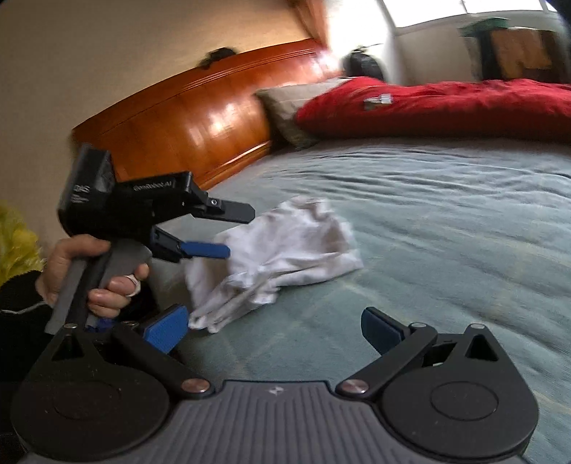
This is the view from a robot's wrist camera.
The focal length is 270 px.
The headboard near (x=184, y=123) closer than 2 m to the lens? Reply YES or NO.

YES

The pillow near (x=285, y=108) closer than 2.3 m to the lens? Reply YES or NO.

YES

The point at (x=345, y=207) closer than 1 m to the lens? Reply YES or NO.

YES

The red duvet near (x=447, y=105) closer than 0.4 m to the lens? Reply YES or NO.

NO

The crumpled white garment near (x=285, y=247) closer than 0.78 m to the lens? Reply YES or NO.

YES

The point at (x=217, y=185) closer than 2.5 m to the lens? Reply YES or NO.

YES

